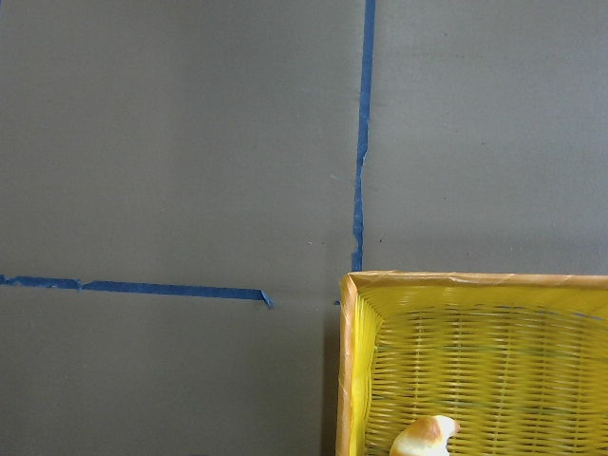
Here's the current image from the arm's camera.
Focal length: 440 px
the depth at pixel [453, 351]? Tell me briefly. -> Around 393mm.
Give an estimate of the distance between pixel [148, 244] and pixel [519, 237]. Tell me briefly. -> approx 356mm
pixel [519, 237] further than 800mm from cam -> No.
